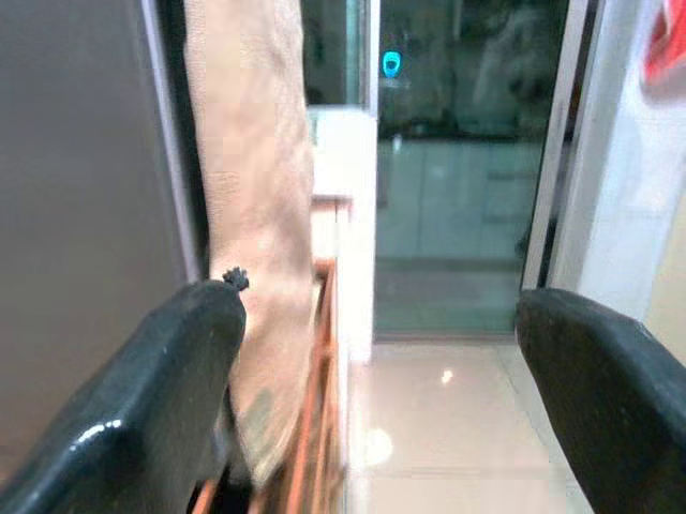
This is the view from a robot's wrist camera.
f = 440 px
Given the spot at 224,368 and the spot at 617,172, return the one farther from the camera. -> the spot at 617,172
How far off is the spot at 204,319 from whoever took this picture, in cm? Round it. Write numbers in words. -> eight centimetres
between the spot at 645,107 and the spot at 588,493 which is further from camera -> the spot at 645,107
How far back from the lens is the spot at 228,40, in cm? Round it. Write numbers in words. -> twenty-three centimetres
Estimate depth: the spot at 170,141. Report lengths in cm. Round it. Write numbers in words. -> twenty-four centimetres
